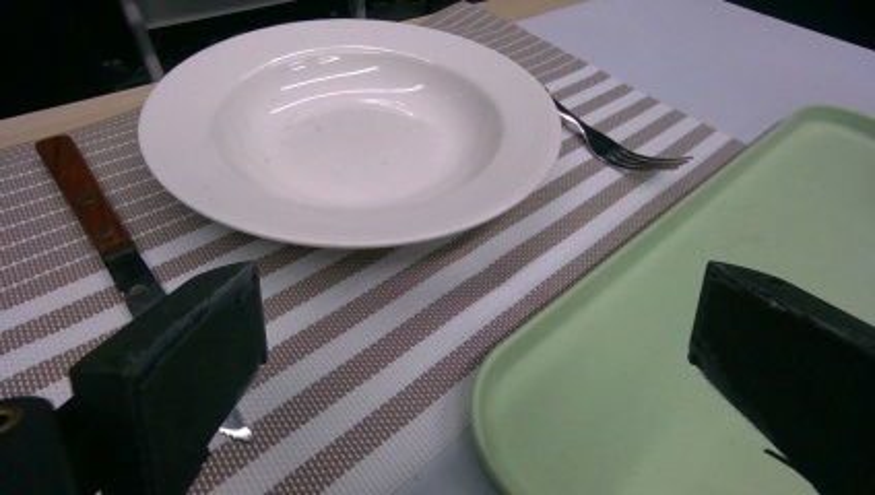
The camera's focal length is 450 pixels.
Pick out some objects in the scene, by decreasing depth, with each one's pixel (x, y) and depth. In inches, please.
silver fork: [603, 147], 11.0 in
knife with wooden handle: [137, 285], 7.2 in
striped placemat: [368, 374], 6.6 in
green tray: [599, 392], 6.6 in

